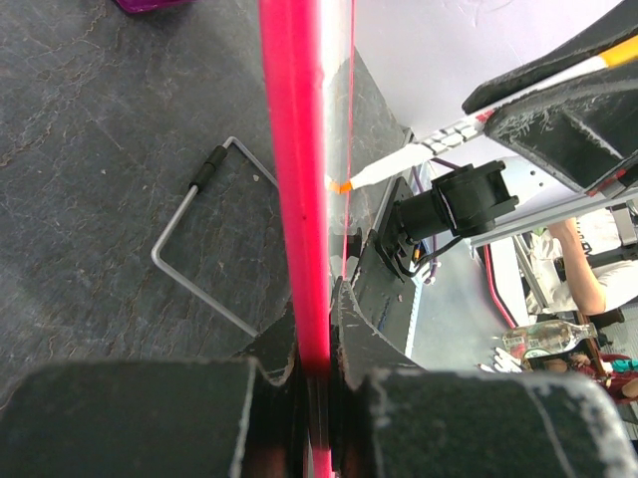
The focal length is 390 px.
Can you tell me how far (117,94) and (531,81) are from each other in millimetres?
246

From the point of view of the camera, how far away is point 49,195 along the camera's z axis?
20.4cm

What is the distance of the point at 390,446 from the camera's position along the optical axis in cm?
2.9

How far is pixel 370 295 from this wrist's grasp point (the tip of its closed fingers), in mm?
299

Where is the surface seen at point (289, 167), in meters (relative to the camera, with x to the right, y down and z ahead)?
(-0.005, -0.009, 0.051)

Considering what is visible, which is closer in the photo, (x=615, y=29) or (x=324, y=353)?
(x=324, y=353)

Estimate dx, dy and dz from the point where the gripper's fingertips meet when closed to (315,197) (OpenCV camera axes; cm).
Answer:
(0.1, -2.5, -9.5)

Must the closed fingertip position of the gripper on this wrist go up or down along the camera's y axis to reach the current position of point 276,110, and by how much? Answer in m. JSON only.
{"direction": "up", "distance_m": 0.035}

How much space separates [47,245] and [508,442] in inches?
8.93

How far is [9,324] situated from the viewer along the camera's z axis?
0.173 metres

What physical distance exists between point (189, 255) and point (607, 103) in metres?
0.245

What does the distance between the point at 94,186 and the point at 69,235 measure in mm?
35

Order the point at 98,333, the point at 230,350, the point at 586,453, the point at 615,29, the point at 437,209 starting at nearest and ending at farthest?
the point at 586,453 → the point at 615,29 → the point at 98,333 → the point at 230,350 → the point at 437,209

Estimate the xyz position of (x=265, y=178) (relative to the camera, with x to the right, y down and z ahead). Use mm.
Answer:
(-55, -56, 360)

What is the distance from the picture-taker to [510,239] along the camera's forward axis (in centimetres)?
124.6

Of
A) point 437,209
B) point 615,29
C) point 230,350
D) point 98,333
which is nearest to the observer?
point 615,29

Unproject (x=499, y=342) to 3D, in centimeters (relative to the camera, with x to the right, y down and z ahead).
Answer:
(36.6, 21.5, 81.5)

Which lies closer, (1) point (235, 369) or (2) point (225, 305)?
(1) point (235, 369)

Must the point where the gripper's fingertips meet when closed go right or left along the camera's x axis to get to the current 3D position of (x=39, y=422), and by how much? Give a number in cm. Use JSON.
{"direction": "left", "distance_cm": 2.0}

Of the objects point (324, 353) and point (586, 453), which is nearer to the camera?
point (586, 453)

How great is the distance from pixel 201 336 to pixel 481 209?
364 mm

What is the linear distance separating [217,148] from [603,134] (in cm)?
25.6

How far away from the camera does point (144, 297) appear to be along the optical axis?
228 mm

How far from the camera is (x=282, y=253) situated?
1.127 feet

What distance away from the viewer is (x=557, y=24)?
61.3cm

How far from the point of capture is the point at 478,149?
2.584 ft

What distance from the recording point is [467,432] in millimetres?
30
